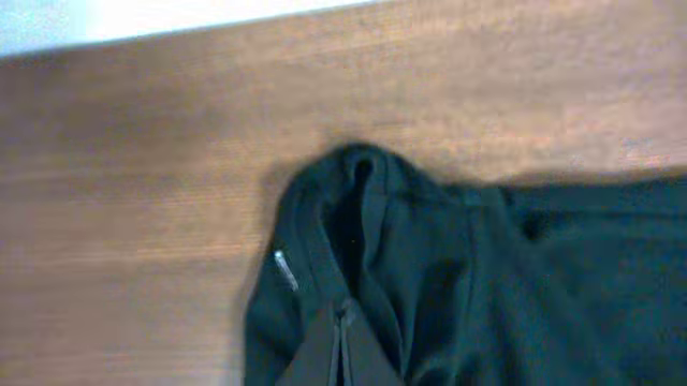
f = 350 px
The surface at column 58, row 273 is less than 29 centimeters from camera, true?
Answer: Yes
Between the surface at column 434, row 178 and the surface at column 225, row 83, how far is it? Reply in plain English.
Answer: I'd say 14.4 centimeters.
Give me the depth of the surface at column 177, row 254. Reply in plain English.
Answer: The depth is 21.3 centimeters.
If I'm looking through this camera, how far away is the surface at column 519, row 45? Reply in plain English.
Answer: That's 20.7 centimeters.
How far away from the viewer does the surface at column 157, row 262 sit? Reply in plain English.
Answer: Depth: 21.4 centimeters.
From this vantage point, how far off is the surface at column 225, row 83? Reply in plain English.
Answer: The depth is 22.2 centimeters.
